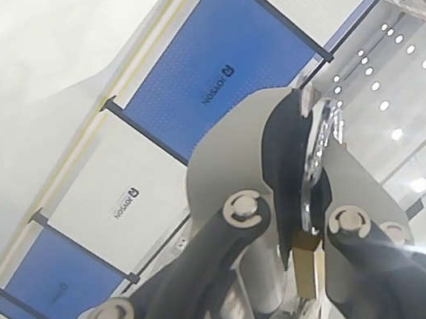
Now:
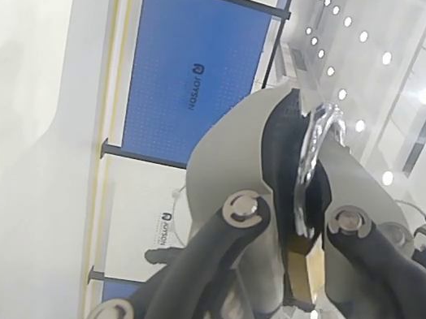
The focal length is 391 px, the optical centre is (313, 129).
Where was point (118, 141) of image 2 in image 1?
[123, 103]
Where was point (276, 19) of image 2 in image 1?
[317, 58]
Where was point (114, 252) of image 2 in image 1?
[67, 204]
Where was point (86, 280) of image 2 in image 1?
[28, 219]
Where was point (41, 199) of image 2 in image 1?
[27, 125]
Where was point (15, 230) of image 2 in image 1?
out of view
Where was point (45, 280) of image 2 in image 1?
out of view
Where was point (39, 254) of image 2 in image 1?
out of view
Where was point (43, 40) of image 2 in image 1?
out of view
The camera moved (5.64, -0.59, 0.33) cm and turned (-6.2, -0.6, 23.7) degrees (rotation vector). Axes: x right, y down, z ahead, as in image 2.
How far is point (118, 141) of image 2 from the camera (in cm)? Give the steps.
Match in image 1: (123, 103)
Lens distortion: small
Without the rotation = (123, 103) rotated by (6.2, 0.6, -23.7) degrees = (124, 140)
Shift in x = 124 − 118 = 6 px, too small to triangulate
Depth ≈ 341.2 cm
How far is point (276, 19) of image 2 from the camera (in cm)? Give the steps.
Match in image 1: (317, 58)
Lens distortion: small
Without the rotation = (317, 58) rotated by (6.2, 0.6, -23.7) degrees = (283, 18)
Shift in x = 283 − 276 = 7 px, too small to triangulate
Depth ≈ 301.0 cm
